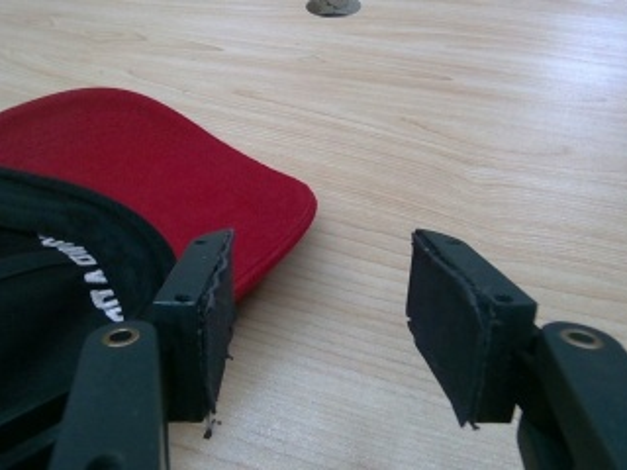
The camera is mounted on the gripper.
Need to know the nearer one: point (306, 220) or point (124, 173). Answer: point (306, 220)
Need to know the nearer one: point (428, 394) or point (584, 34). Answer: point (428, 394)
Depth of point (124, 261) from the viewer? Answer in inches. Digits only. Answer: 7.3
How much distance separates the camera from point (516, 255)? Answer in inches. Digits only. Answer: 8.0
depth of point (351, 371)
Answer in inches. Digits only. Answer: 6.6
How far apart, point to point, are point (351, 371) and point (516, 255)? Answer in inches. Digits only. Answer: 3.8
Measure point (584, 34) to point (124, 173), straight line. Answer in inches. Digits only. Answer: 14.0
